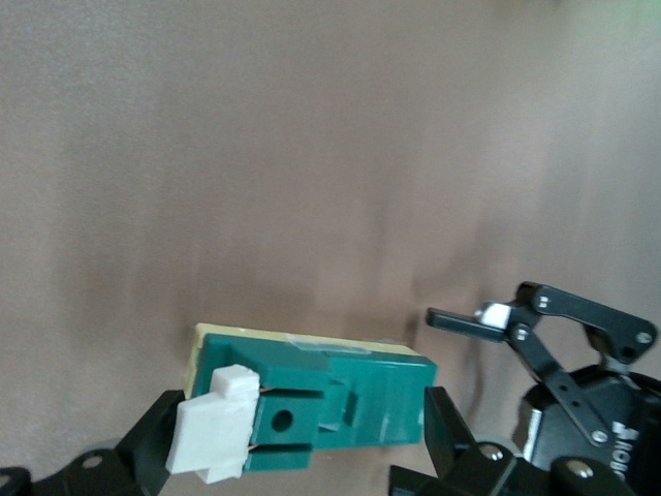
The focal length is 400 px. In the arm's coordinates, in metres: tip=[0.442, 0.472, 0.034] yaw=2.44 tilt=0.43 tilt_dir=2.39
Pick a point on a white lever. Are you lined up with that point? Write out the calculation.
White lever: at (216, 434)
Going straight down, the gripper lands at: (306, 395)
Offset right in the picture ≈ -0.040 m
Offset up in the picture ≈ 0.004 m
Picture right, in the arm's axes = (cos(yaw), sin(yaw)) = (cos(2.44), sin(2.44)) = (-0.764, 0.645)
Picture up, in the arm's axes = (-sin(yaw), cos(yaw)) = (-0.645, -0.764)
Move = offset right × picture right + offset up × picture up = -0.040 × (-0.764, 0.645) + 0.004 × (-0.645, -0.764) = (0.028, -0.029) m
New position = tip + move = (0.442, 0.472) + (0.028, -0.029) = (0.470, 0.443) m
Length of the move = √(0.028² + (-0.029)²) = 0.040 m
Lined up (within 0.02 m)? 0.040 ≥ 0.02, so no
